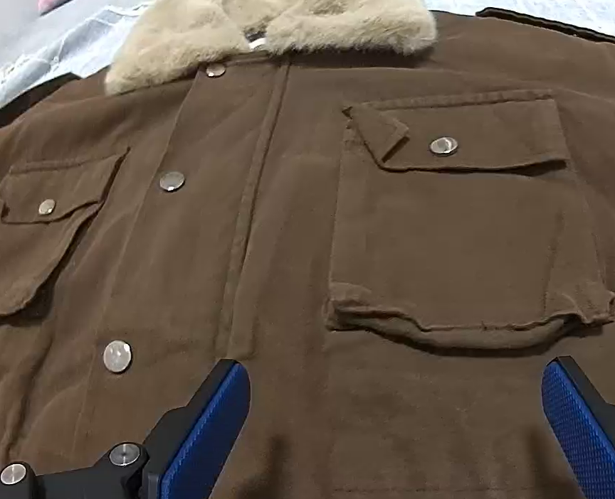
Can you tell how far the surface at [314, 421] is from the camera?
Roughly 15.3 cm.
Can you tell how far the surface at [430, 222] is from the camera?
Roughly 19.3 cm.
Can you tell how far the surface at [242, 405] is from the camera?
Roughly 11.9 cm.
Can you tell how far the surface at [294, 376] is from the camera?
Roughly 16.5 cm.
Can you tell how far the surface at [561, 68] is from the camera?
Roughly 23.0 cm.
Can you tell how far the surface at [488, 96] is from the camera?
Roughly 23.1 cm.
